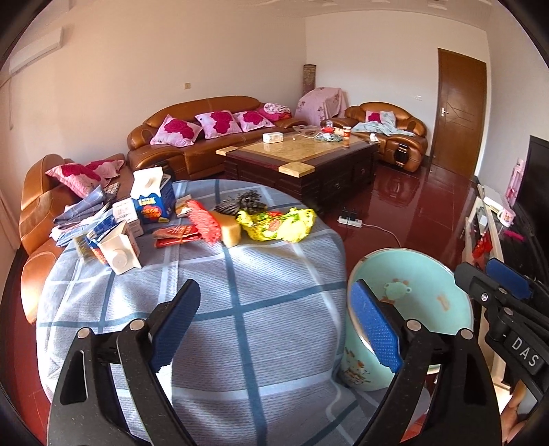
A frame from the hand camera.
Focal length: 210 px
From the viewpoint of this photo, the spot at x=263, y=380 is 6.2in away.
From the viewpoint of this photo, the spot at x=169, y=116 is 78.6in away.
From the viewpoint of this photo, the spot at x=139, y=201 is 14.5in away.
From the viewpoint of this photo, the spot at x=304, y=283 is 10.0in away.
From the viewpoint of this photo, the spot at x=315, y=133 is 68.1in away.
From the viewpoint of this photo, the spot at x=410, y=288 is 13.2in away.
